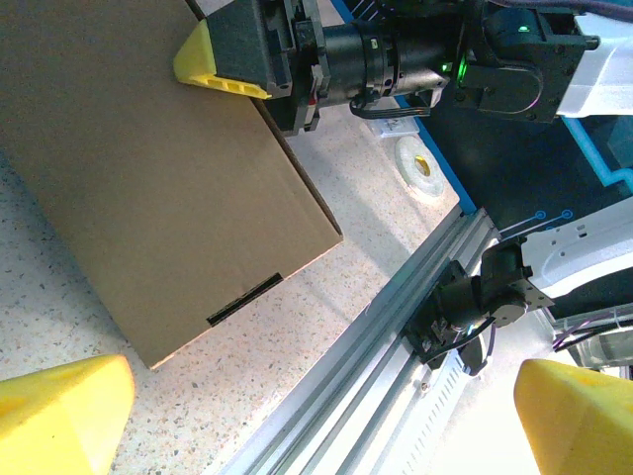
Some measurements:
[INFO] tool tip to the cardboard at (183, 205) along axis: 6.5 in
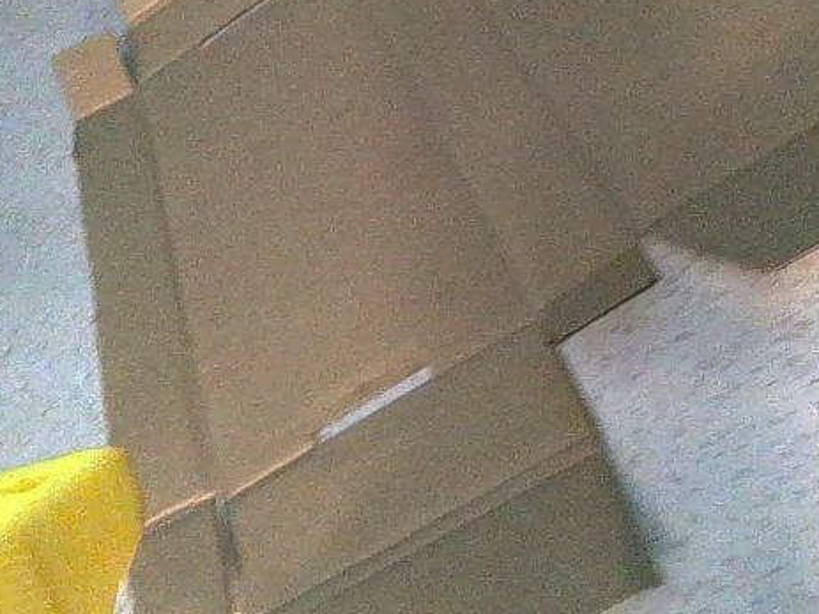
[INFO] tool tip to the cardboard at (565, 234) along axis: 7.3 in
